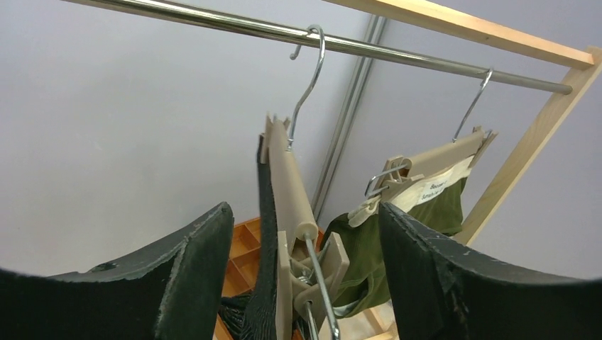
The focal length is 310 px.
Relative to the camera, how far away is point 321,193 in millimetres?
917

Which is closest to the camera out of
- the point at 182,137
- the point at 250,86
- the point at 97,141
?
the point at 97,141

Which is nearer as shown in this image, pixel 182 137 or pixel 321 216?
pixel 182 137

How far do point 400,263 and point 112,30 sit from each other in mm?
465

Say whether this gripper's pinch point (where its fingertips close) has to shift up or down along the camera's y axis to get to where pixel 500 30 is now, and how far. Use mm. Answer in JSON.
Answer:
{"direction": "up", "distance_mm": 140}

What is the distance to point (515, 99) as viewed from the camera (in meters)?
0.532

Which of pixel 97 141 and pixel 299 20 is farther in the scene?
pixel 299 20

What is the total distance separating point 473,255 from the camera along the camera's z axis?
0.086m

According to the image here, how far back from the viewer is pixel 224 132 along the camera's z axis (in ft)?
1.988

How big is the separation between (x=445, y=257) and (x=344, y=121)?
2.408 feet

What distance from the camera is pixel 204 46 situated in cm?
49.3

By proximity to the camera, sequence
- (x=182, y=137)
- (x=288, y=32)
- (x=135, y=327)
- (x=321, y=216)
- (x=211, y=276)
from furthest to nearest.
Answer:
(x=321, y=216)
(x=182, y=137)
(x=288, y=32)
(x=211, y=276)
(x=135, y=327)

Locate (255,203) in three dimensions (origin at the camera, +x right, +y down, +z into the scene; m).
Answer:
(-0.128, 0.085, 0.775)

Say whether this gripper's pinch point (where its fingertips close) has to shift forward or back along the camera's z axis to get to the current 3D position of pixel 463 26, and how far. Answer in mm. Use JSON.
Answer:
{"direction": "forward", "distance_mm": 88}

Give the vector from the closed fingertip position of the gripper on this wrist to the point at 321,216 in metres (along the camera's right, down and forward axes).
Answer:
(0.049, 0.125, 0.811)

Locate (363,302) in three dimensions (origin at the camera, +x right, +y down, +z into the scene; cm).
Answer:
(5.9, 13.9, 31.8)

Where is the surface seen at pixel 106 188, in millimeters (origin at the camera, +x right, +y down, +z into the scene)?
(-330, 30, 504)

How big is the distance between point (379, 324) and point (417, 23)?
63.7 centimetres

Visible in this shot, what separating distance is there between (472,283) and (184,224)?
0.668 meters

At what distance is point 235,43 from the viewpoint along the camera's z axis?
52.5 centimetres

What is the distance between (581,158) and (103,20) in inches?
28.56

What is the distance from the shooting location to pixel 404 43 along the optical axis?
0.669 metres

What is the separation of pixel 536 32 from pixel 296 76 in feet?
1.401

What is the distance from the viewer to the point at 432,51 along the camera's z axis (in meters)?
0.623

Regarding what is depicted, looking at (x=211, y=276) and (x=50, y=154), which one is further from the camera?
(x=50, y=154)

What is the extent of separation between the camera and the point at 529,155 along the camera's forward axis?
1.263 ft

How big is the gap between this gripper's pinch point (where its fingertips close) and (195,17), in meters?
0.122
